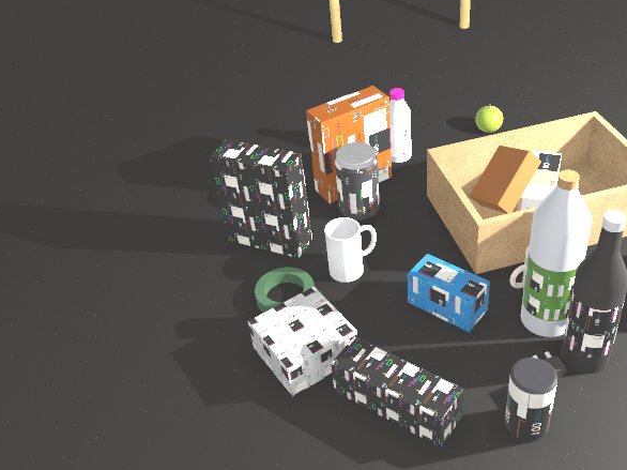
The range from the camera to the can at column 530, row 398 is 1.04 m.
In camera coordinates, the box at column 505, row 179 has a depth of 1.38 m.
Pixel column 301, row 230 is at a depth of 1.45 m.
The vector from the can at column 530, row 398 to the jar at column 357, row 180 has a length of 0.59 m.
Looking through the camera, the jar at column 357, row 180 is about 1.47 m away.
